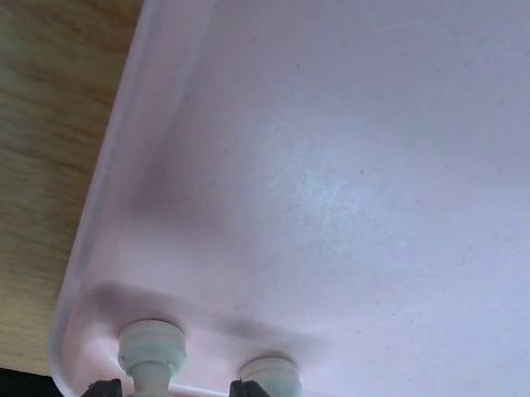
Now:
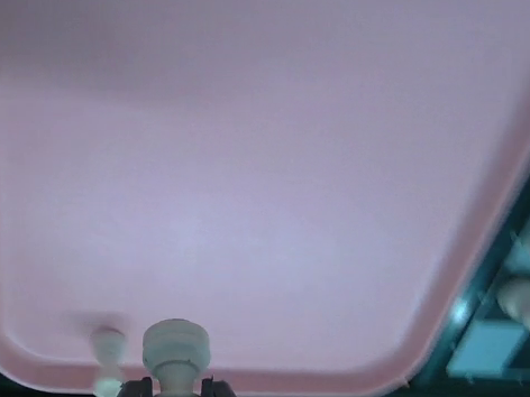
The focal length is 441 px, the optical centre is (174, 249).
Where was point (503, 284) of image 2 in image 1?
out of view
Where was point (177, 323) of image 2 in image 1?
moved
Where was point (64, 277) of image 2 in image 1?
[248, 252]
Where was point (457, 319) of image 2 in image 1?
out of view
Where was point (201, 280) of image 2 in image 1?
[493, 308]
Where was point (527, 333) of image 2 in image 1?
out of view
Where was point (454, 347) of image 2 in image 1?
out of view
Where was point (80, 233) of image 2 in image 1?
[331, 170]
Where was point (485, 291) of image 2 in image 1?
out of view
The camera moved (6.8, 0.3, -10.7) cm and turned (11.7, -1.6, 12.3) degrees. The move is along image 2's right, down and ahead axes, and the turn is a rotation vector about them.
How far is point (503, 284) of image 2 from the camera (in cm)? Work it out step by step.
Same point in image 1: out of view, so can't triangulate
Estimated depth ≈ 20.6 cm
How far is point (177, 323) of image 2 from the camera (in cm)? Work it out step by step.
Same point in image 1: it moved, so can't triangulate
Estimated depth ≈ 10.6 cm
